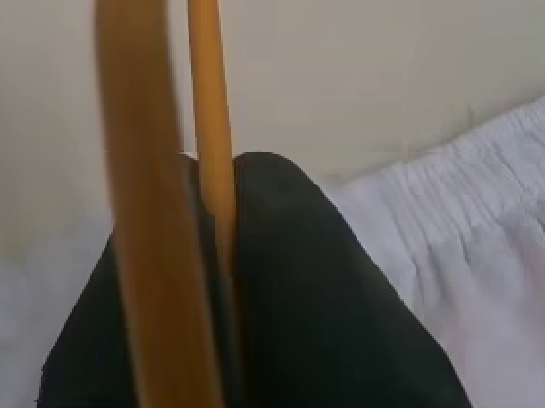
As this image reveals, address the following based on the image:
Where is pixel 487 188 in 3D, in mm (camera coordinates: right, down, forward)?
(56, -5, 215)

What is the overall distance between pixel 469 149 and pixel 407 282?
0.142 ft

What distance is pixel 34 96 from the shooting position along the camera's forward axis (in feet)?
0.74

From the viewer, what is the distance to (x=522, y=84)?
0.23 meters

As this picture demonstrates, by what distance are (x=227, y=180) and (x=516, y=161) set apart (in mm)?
157

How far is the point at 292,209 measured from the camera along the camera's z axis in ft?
0.25

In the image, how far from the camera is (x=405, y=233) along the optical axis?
0.691ft

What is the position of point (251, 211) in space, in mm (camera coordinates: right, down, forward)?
(-2, 1, 76)

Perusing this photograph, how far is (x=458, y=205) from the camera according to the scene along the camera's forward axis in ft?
0.70

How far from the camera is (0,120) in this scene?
222 millimetres

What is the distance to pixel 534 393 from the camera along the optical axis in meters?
0.20

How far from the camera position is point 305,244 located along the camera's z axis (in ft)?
0.24

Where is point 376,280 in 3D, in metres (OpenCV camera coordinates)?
(0.009, 0.007, 0.071)

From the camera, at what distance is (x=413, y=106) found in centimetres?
22.6
